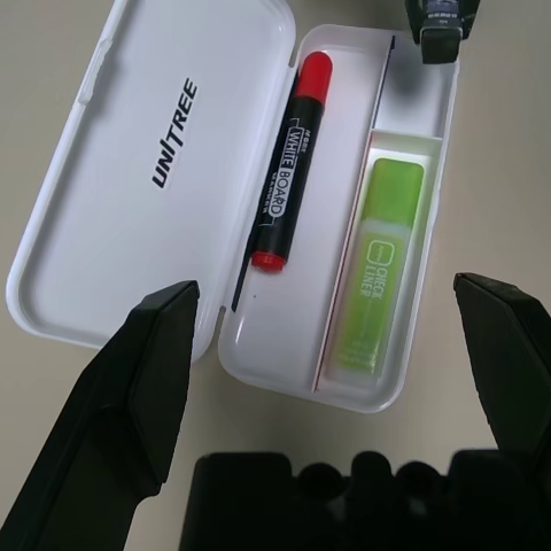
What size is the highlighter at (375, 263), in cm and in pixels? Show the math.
Actual size ≈ 11.2 cm
Opposite edges: (350, 382), (398, 161)
Size in pixels = sqrt((398 - 350)^2 + (382 - 161)^2) = 226 px
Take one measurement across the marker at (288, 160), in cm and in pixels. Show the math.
Actual size ≈ 1.9 cm
Opposite edges: (272, 156), (309, 165)
Size in pixels = sqrt((309 - 272)^2 + (165 - 156)^2) = 38 px
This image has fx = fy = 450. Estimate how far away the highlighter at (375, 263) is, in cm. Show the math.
Depth = focal length * actual size / size in pixels = 450 * 11.2 / 226 = 22.3 cm
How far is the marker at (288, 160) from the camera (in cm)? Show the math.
Depth = focal length * actual size / size in pixels = 450 * 1.9 / 38 = 22.5 cm
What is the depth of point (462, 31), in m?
0.192
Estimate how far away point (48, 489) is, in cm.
6.3
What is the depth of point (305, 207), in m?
0.234
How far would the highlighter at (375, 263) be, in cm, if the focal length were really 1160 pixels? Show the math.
Depth = focal length * actual size / size in pixels = 1160 * 11.2 / 226 = 57.5 cm
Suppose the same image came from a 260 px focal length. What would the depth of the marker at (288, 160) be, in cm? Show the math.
Depth = focal length * actual size / size in pixels = 260 * 1.9 / 38 = 13.0 cm
